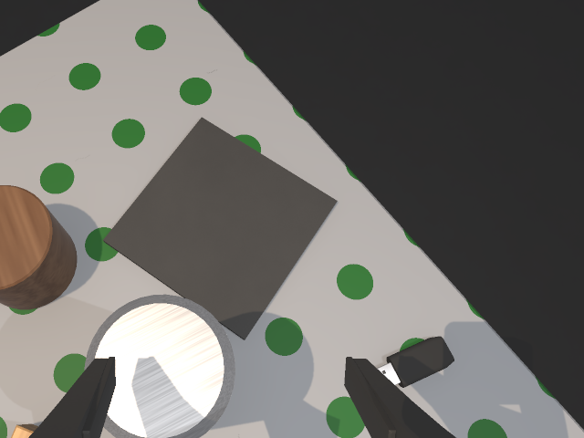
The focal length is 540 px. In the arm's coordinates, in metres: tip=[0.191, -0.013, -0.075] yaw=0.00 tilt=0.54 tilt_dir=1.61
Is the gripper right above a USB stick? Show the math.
USB stick: pixel (417, 361)
Spot straight below the gripper: (228, 375)
Offset right in the image ≈ 0.111 m
Offset up in the image ≈ 0.014 m
Image right, in the arm's axes = (cos(yaw), sin(yaw)) = (cos(0.00), sin(0.00)) = (1.000, 0.000)
Image up, in the arm's axes = (-sin(yaw), cos(yaw)) = (0.000, 1.000)
Move = offset right × image right + offset up × image up = 0.111 × (1.000, 0.000) + 0.014 × (0.000, 1.000) = (0.111, 0.014) m
Goal = tip + move = (0.191, -0.013) + (0.111, 0.014) = (0.302, 0.001) m
Length of the move = √(0.111² + 0.014²) = 0.112 m
Lined up (within 0.02 m)? 0.112 ≥ 0.02, so no
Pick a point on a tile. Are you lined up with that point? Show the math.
Tile: pixel (221, 225)
Spot straight below the gripper: (228, 375)
Offset right in the image ≈ 0.000 m
Offset up in the image ≈ 0.098 m
Image right, in the arm's axes = (cos(yaw), sin(yaw)) = (cos(0.00), sin(0.00)) = (1.000, 0.000)
Image up, in the arm's axes = (-sin(yaw), cos(yaw)) = (0.000, 1.000)
Move = offset right × image right + offset up × image up = 0.000 × (1.000, 0.000) + 0.098 × (0.000, 1.000) = (0.000, 0.098) m
Goal = tip + move = (0.191, -0.013) + (0.000, 0.098) = (0.191, 0.085) m
Length of the move = √(0.000² + 0.098²) = 0.098 m
Lined up (within 0.02 m)? 0.098 ≥ 0.02, so no
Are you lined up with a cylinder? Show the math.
Cylinder: pixel (8, 247)
Spot straight below the gripper: (228, 375)
Offset right in the image ≈ -0.112 m
Offset up in the image ≈ 0.068 m
Image right, in the arm's axes = (cos(yaw), sin(yaw)) = (cos(0.00), sin(0.00)) = (1.000, 0.000)
Image up, in the arm's axes = (-sin(yaw), cos(yaw)) = (0.000, 1.000)
Move = offset right × image right + offset up × image up = -0.112 × (1.000, 0.000) + 0.068 × (0.000, 1.000) = (-0.112, 0.068) m
Goal = tip + move = (0.191, -0.013) + (-0.112, 0.068) = (0.079, 0.055) m
Length of the move = √((-0.112)² + 0.068²) = 0.131 m
Lined up (within 0.02 m)? 0.131 ≥ 0.02, so no
